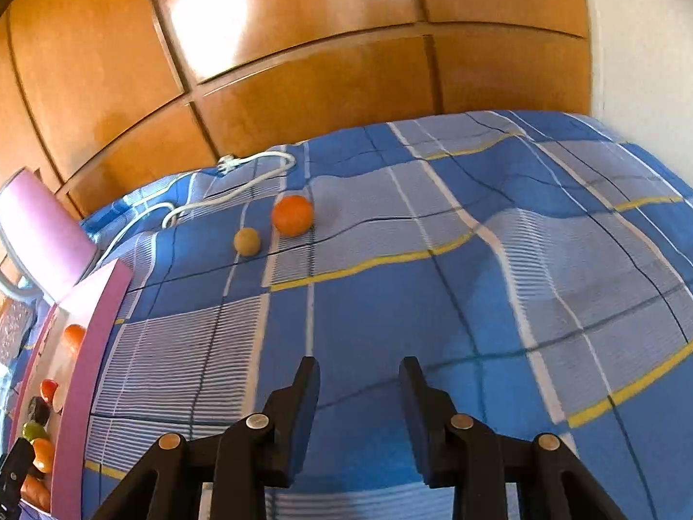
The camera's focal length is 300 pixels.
the orange at <293, 212> is the destination; in depth from the camera, the blue checked cloth at <559, 282> goes farther
Shifting the small yellow fruit at <248, 238> onto where the orange at <293, 212> is means going, along the camera's axes, 4.4 cm right, 2.2 cm up and 0.5 cm back.
For the blue checked cloth at <559, 282> to get to the small yellow fruit at <248, 238>, it must be dragged across the image to the left.
